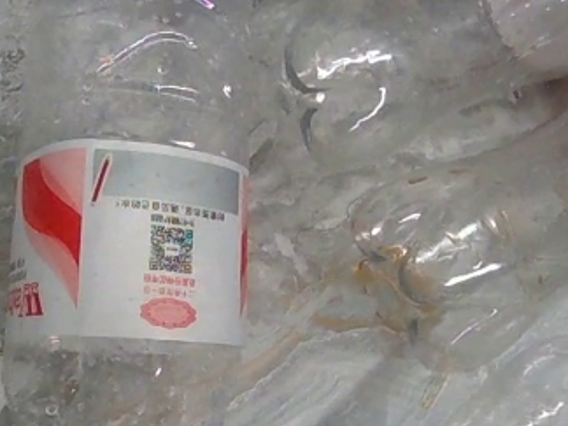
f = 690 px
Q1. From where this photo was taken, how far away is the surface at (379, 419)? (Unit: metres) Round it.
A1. The camera is 0.23 metres from the surface at (379, 419).

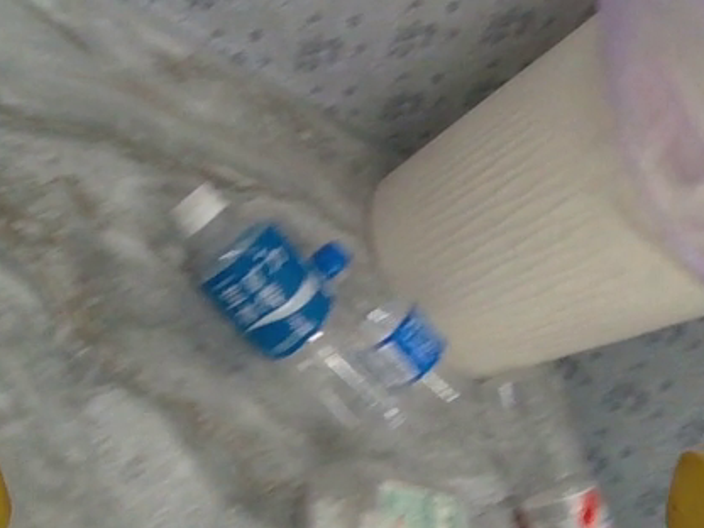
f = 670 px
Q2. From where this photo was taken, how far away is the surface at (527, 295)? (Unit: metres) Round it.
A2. The camera is 0.51 metres from the surface at (527, 295).

